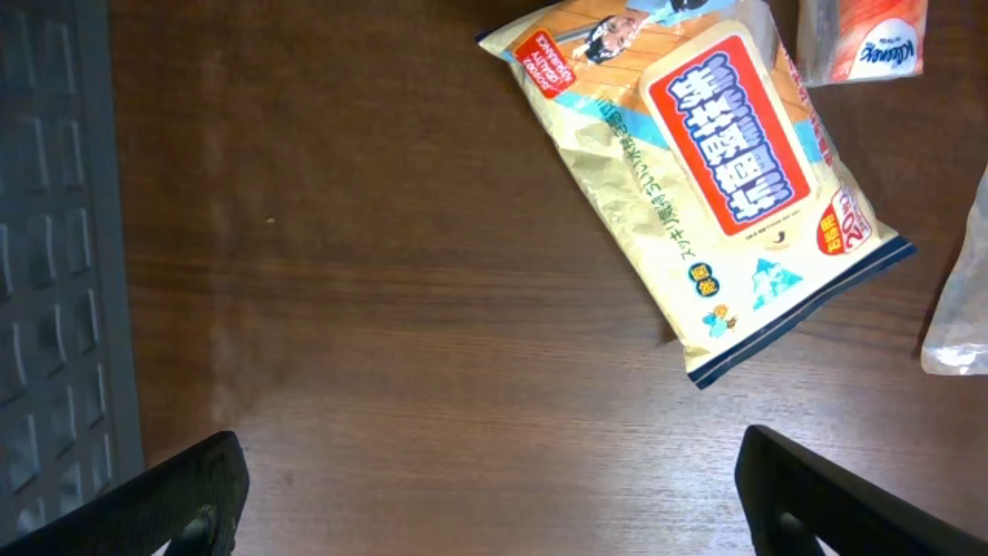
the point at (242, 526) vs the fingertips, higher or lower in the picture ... lower
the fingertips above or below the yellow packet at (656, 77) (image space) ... below
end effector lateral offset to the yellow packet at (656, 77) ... right by 8 cm
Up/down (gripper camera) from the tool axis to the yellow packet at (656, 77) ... up
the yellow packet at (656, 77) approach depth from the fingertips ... 18 cm
